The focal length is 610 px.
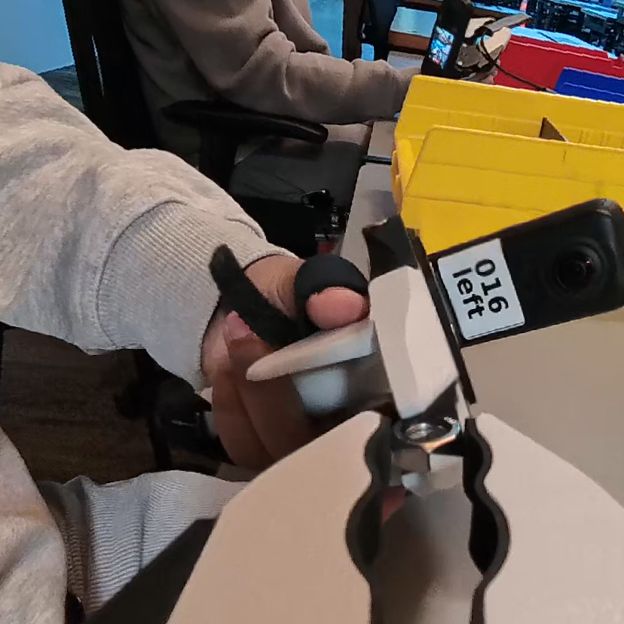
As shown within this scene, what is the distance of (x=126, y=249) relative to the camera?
31.6 centimetres

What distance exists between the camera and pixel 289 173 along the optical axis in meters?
1.142

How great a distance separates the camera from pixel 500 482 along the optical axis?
97 mm

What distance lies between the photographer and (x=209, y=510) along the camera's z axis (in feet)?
1.224

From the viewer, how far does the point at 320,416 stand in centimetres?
21.9

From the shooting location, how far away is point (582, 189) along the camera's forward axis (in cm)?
46.8

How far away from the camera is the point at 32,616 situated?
24.9 centimetres

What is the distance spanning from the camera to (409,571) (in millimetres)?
224
